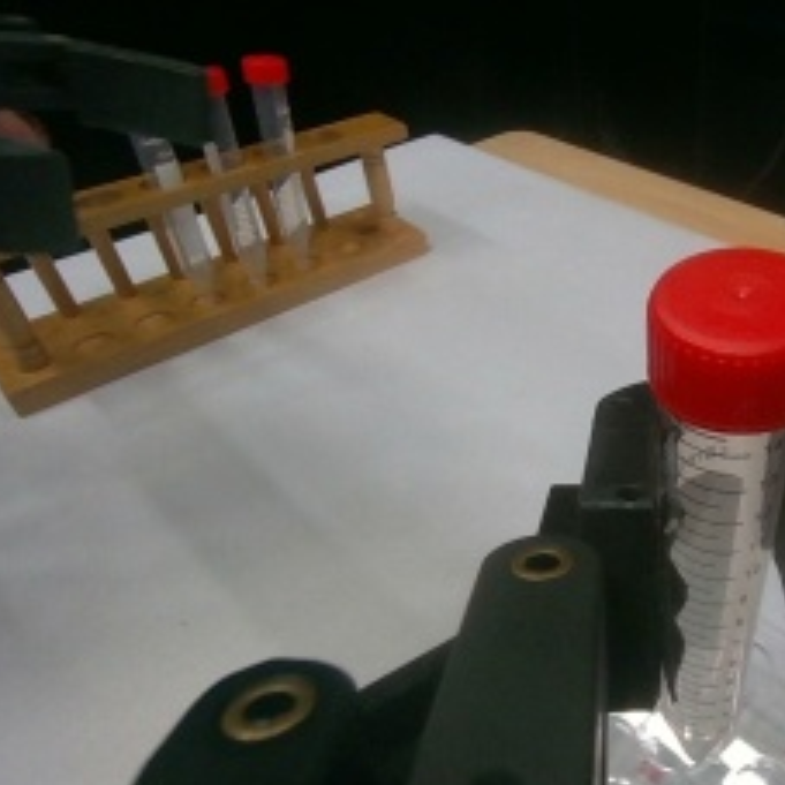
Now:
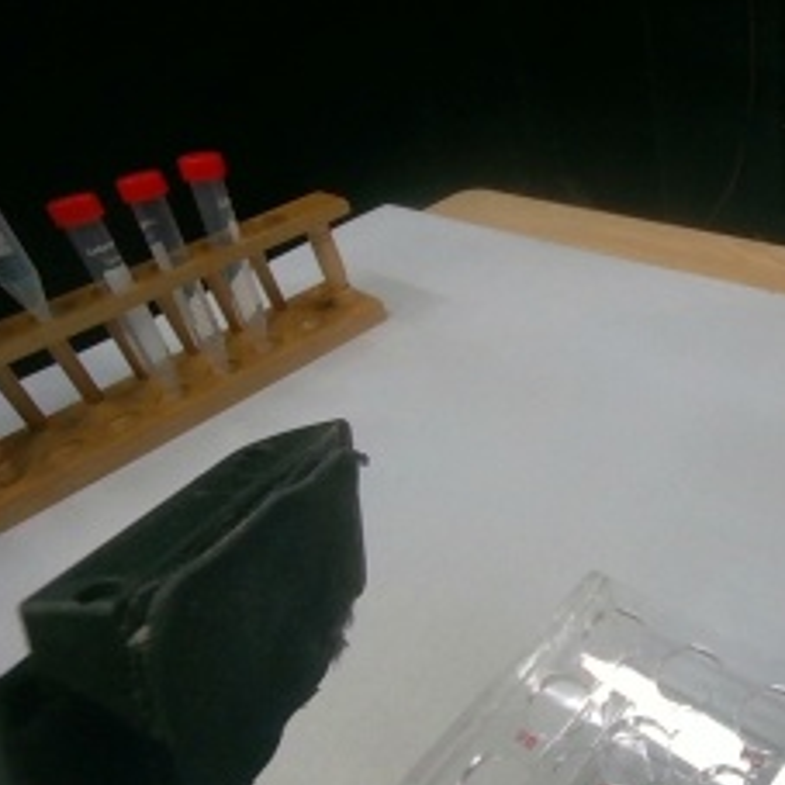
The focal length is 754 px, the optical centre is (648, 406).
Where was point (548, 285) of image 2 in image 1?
[595, 240]
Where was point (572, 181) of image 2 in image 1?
[612, 135]
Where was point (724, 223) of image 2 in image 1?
[759, 199]
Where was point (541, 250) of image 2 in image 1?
[590, 204]
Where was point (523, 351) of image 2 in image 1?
[566, 304]
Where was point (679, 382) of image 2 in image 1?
hidden
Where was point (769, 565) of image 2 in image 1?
out of view
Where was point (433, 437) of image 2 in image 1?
[468, 380]
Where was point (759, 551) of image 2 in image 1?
out of view
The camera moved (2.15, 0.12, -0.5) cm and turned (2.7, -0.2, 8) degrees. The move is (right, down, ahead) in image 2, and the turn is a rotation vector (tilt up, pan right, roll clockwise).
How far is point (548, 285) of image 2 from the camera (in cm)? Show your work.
Match in image 1: (595, 240)
Lens distortion: small
With the camera's turn undone = (595, 240) rotated by (-2.7, 0.2, -8) degrees = (578, 286)
Parallax in x = 578 - 548 = 30 px
Pixels from centre = 578 - 648 = -70 px
Depth = (focal length · move right - pixels from centre · move ahead) / parallax = (754 · 2.15 - (-70) · (-0.5)) / 30 = (1621.1 - 35) / 30 = 1586.1 / 30 = 52.9 cm
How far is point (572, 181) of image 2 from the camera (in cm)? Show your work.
Match in image 1: (612, 135)
Lens distortion: small
With the camera's turn undone = (612, 135) rotated by (-2.7, 0.2, -8) degrees = (581, 182)
Parallax in x = 581 - 572 = 9 px, too small to triangulate
Estimated depth ≈ 181.4 cm
